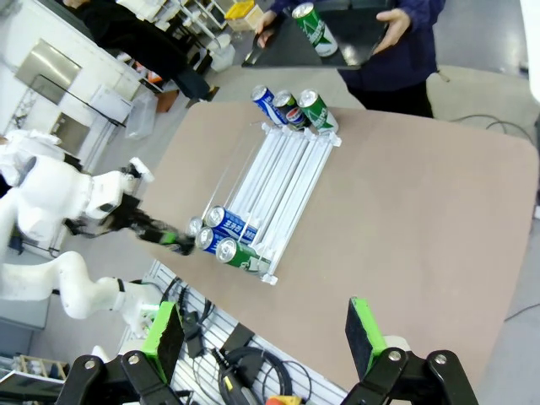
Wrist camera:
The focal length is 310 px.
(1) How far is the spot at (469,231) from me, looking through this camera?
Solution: 49.4 centimetres
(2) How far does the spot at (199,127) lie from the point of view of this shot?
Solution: 108.4 centimetres
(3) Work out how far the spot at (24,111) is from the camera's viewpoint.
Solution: 289.3 centimetres
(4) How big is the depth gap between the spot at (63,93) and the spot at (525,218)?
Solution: 277.3 centimetres
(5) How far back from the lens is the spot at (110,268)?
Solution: 274.7 centimetres
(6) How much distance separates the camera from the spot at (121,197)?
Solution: 53.2 centimetres
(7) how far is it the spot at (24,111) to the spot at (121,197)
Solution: 392.9 centimetres
